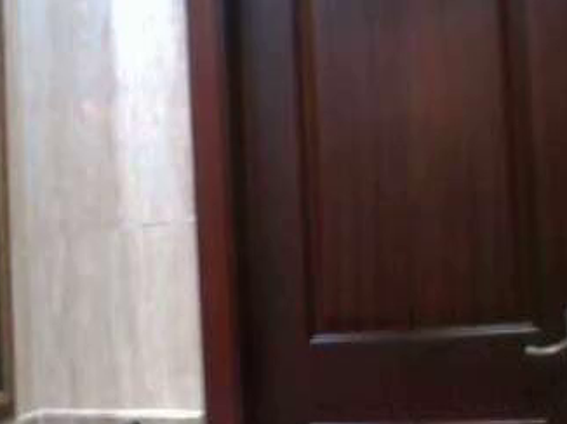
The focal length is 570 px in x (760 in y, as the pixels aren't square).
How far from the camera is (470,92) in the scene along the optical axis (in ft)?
3.76

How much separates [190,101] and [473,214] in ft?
1.90

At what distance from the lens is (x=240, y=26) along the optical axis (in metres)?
1.24

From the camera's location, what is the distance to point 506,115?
1.13m

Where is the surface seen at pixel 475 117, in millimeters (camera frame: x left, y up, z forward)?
(-373, 137, 1141)

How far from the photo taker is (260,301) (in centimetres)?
119.8

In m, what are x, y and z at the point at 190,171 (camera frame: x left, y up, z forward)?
(0.191, 0.062, 1.148)

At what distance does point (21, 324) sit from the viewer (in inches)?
45.36

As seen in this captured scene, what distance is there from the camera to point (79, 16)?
1217 millimetres

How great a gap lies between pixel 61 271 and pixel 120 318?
157 mm

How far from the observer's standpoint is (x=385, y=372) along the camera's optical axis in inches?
45.11

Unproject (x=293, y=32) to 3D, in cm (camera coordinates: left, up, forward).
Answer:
(-1.8, 28.4, 122.0)

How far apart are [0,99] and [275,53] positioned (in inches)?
22.18

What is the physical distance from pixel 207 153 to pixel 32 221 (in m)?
0.42

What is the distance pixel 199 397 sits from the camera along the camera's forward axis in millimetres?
1106

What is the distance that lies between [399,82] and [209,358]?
563mm

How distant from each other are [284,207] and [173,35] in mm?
353

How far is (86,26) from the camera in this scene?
1213 mm
